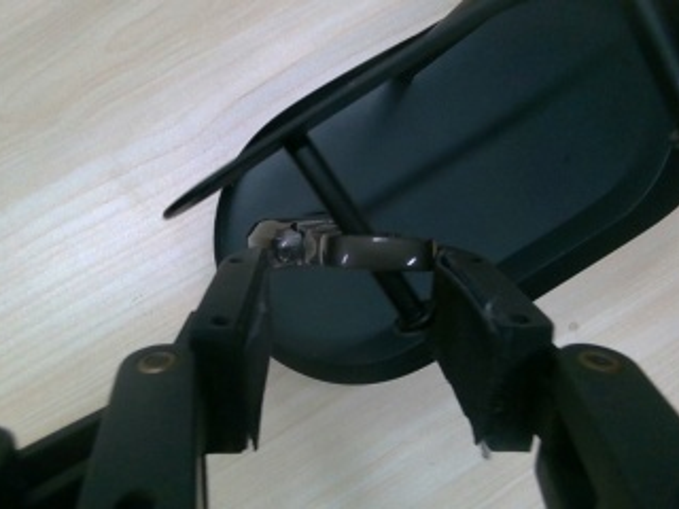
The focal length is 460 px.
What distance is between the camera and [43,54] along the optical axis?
22.8 centimetres

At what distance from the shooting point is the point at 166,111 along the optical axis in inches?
9.49

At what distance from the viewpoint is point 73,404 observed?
9.71 inches

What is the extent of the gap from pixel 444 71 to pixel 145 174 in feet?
0.57

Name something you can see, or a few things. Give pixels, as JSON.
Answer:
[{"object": "small brown metal clip", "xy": [340, 249]}]

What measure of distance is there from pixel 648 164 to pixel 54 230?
344 mm

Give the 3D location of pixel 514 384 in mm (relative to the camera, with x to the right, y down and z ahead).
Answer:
(28, 21, 75)

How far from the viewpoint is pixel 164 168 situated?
9.58 inches

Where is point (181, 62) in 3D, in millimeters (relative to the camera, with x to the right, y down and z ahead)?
(-85, -103, 240)

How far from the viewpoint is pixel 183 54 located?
0.786ft

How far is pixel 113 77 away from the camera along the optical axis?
235mm

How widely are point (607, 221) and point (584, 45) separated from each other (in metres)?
0.10

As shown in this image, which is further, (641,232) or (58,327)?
(641,232)

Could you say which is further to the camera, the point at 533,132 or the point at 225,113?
the point at 533,132

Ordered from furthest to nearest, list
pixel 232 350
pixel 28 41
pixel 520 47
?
pixel 520 47 → pixel 28 41 → pixel 232 350

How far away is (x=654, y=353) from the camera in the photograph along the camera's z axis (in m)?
0.30

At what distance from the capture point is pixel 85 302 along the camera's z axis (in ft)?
0.80

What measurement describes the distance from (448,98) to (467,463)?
0.22 meters
